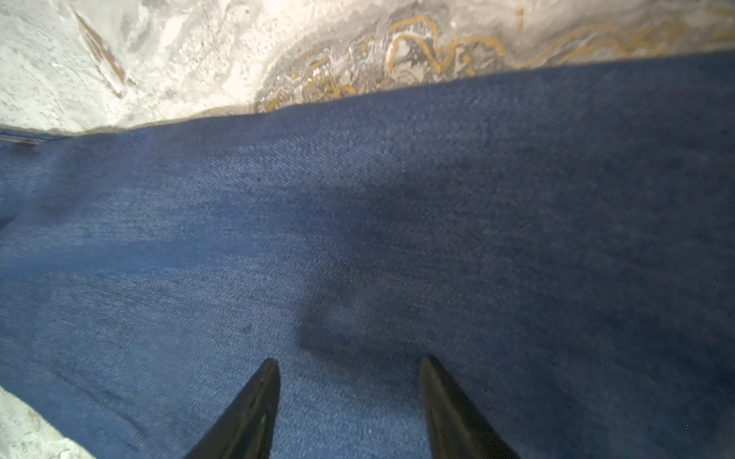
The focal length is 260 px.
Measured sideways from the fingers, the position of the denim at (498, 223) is forty-nine millimetres right.
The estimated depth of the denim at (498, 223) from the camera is eighty-seven millimetres.
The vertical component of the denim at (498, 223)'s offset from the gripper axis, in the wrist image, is fifty millimetres up.
